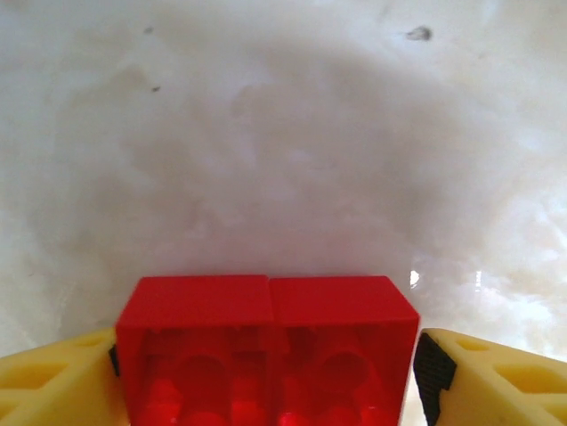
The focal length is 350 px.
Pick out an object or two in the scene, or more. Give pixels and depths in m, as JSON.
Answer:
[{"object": "red lego", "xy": [267, 311], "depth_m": 0.076}]

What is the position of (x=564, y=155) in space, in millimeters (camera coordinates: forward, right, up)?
(93, 75, 15)

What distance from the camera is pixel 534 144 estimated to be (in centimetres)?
9.1

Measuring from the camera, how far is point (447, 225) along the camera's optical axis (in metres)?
0.096

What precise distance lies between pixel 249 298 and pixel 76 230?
4.5cm

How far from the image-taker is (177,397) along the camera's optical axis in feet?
0.247

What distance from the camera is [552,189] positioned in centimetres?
9.6

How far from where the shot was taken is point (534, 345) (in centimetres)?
11.4

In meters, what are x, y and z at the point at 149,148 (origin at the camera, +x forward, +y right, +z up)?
(0.080, -0.031, 0.015)

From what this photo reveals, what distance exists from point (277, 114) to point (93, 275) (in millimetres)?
61

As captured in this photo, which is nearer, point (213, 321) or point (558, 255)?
point (213, 321)

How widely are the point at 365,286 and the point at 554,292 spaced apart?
0.211ft

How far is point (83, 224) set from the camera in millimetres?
83

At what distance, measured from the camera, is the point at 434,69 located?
0.270 ft

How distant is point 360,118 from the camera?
84 millimetres

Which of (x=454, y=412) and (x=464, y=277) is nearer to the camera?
(x=454, y=412)

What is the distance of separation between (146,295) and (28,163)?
0.131 ft
